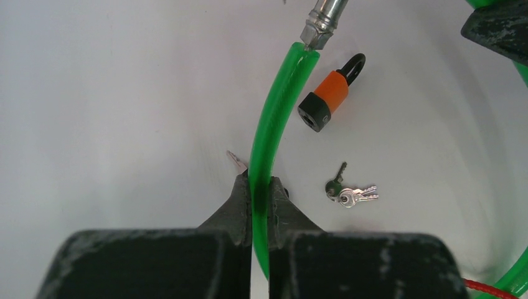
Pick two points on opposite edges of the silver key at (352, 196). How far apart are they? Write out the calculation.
True size ≈ 3.2 cm
Endpoints: (338, 198), (377, 195)
Size in the image = √((377 - 338)² + (198 - 195)²) = 39 px
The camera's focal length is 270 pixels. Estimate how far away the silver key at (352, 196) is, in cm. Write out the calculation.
Depth = focal length · true size / size in the image = 270 · 3.2 / 39 = 22.2 cm
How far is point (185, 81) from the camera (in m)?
0.31
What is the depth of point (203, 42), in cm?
31.0
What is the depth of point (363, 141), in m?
0.24
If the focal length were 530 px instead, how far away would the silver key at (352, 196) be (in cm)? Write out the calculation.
Depth = focal length · true size / size in the image = 530 · 3.2 / 39 = 43.5 cm
